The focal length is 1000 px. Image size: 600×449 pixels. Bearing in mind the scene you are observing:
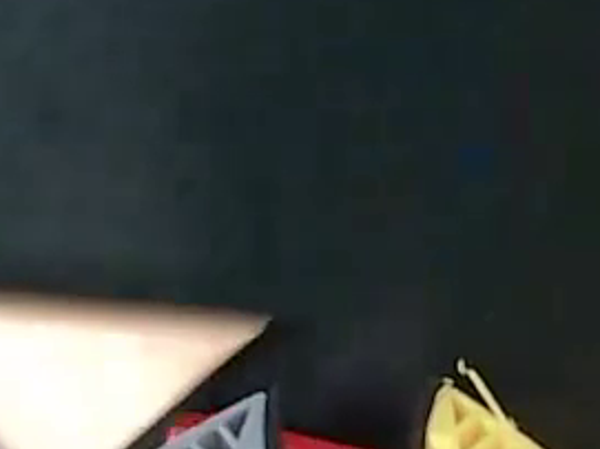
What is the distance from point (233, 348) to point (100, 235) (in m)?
0.02

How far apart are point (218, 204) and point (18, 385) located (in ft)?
0.10

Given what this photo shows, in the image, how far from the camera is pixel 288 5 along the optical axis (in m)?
0.11

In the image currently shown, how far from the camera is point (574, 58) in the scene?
11.0 cm

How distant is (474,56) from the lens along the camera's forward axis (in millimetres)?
112

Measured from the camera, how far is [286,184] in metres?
0.12

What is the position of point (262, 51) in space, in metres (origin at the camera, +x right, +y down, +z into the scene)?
(-0.004, -0.019, 0.115)

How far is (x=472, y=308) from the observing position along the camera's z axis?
0.385ft

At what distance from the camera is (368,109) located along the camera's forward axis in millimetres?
115

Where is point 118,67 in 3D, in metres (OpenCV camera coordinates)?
(-0.021, -0.018, 0.118)

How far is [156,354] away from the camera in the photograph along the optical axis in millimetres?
117

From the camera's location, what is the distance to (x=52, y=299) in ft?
0.41

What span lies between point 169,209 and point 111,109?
0.01 meters

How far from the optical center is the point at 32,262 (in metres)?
0.12

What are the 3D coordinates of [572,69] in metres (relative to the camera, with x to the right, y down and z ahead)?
(0.030, -0.017, 0.111)

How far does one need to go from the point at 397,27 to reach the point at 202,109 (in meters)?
0.02

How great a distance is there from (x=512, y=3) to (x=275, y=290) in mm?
42
